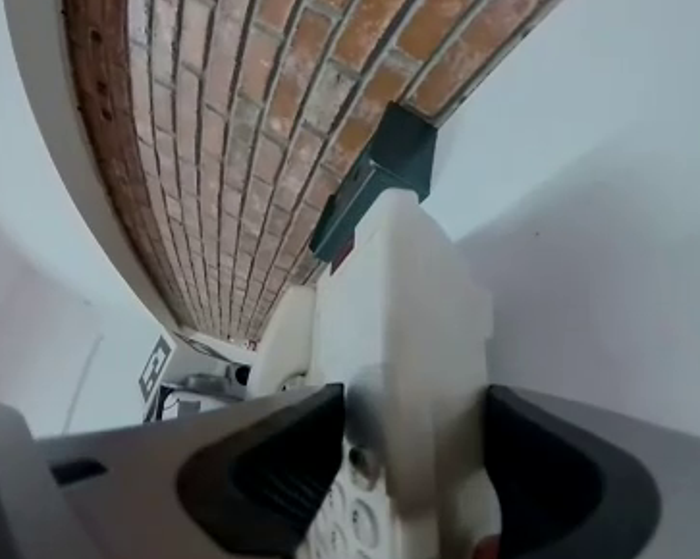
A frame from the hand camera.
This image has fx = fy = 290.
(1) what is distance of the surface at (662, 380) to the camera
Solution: 65 mm
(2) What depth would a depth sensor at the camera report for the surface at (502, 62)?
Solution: 251 mm
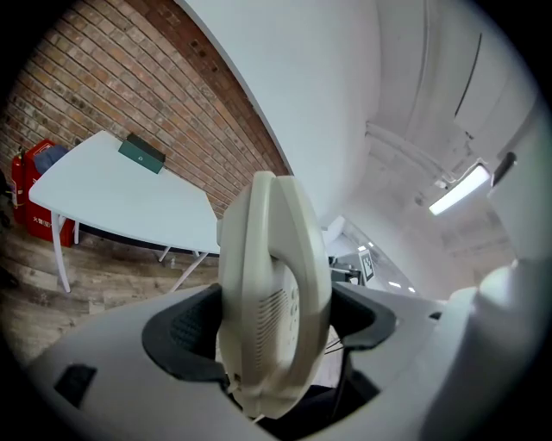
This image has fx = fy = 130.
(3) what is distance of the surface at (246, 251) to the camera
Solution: 93 mm
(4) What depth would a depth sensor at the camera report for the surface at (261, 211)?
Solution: 98 mm
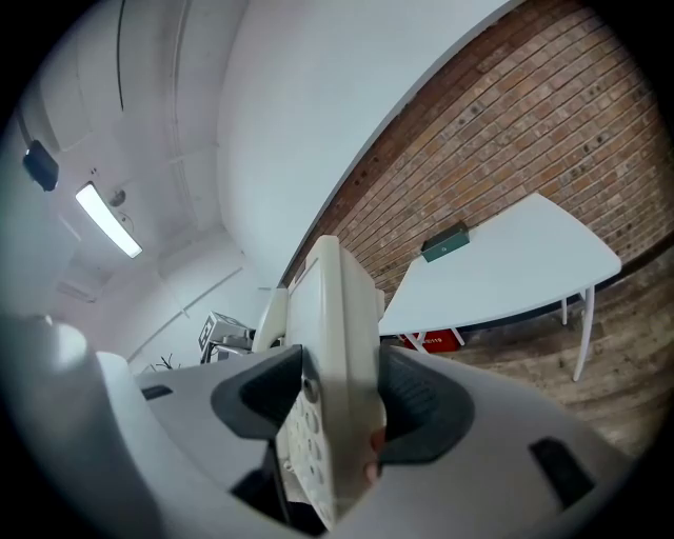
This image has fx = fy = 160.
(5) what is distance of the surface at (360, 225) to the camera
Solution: 1120 mm
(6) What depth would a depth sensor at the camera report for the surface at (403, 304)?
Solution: 685 mm
